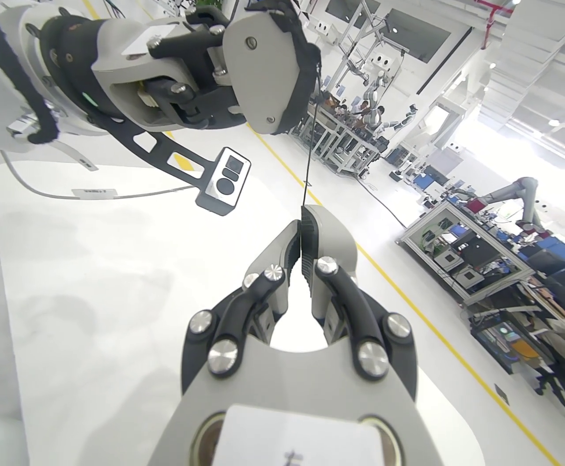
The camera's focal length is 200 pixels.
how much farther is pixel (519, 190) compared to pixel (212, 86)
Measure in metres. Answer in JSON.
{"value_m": 2.5}
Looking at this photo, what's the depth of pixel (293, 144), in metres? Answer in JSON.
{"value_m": 4.0}
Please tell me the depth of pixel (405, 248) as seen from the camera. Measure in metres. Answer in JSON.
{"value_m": 3.2}
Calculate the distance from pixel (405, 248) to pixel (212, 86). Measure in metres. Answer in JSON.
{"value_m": 3.6}
